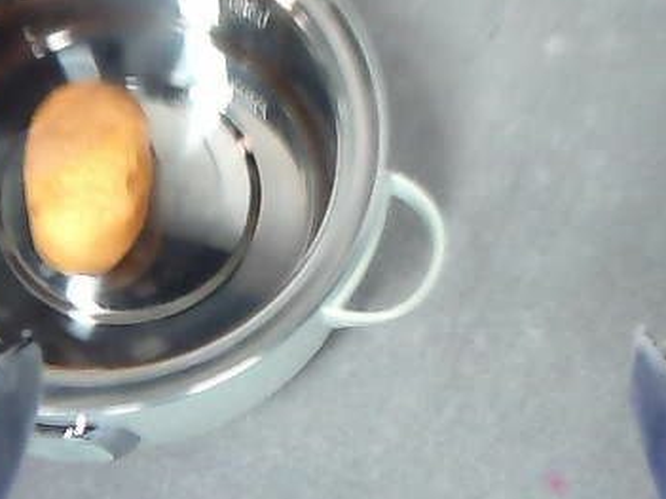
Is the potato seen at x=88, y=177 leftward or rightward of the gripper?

Left.

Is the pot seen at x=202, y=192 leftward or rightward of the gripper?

Left.

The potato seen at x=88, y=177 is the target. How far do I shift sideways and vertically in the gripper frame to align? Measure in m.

Left by 0.116 m, down by 0.057 m.

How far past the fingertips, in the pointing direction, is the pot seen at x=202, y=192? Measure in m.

0.327 m.

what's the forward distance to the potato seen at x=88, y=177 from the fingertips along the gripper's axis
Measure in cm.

23.8 cm.

